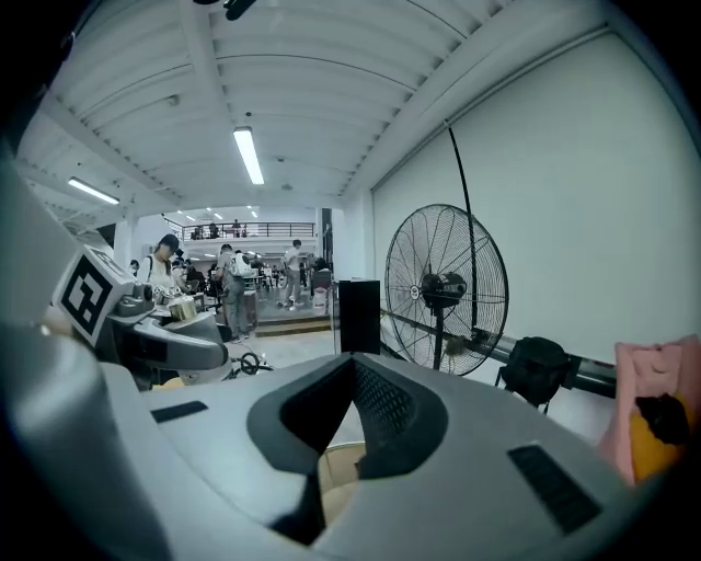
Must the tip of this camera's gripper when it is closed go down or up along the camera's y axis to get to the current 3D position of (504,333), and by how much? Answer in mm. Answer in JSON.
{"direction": "down", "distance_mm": 415}

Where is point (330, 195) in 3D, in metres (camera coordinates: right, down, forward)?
(-0.582, -1.830, 3.682)

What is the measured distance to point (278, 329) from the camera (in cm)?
291.6

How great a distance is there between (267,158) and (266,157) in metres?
0.03

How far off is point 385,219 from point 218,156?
2.79m

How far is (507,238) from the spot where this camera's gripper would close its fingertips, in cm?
142.4

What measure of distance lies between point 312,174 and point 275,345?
3055mm

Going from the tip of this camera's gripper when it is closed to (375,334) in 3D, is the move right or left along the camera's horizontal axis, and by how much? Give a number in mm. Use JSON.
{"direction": "right", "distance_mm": 207}

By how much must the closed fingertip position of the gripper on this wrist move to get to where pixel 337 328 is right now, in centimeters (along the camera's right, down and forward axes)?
(-16.2, 49.1, 148.6)

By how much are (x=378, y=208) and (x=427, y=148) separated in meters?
1.29

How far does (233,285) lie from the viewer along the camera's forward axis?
2.44 meters

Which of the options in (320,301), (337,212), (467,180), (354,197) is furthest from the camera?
(337,212)

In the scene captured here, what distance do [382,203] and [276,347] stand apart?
2869 millimetres

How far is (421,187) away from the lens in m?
1.73

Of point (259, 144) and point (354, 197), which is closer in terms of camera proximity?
point (259, 144)

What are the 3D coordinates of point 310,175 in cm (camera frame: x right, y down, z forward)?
(-82.8, -181.7, 278.7)

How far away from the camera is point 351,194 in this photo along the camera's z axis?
3.31m

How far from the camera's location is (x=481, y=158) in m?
1.01

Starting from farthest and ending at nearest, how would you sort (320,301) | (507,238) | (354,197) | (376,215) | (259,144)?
(320,301)
(354,197)
(376,215)
(259,144)
(507,238)

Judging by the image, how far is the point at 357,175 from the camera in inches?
107.84

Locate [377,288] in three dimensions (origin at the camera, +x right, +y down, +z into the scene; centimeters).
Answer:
(21.5, 14.8, 157.7)

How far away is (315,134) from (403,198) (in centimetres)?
144.8

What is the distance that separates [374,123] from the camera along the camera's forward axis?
1.62 meters

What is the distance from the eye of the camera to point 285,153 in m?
2.07

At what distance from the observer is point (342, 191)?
3518 millimetres

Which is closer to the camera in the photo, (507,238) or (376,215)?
(507,238)
